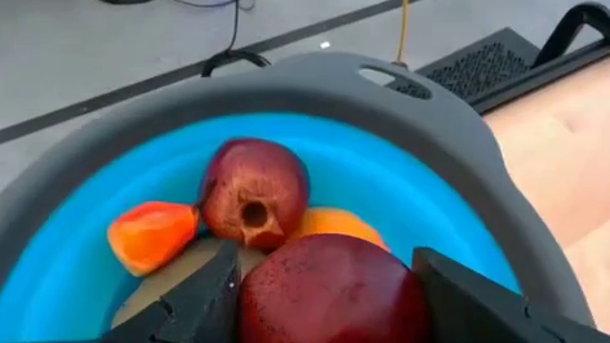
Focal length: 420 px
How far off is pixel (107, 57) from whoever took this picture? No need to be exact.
1.7 meters
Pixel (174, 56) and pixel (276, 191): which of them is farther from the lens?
pixel (174, 56)
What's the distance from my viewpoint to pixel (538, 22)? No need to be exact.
2.0 meters
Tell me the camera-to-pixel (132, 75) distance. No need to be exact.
1.7 meters
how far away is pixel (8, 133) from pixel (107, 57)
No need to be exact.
0.5 meters
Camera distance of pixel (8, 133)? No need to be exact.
1.5 meters
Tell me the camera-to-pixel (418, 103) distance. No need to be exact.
0.2 meters
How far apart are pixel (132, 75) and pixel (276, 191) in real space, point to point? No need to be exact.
1.7 meters
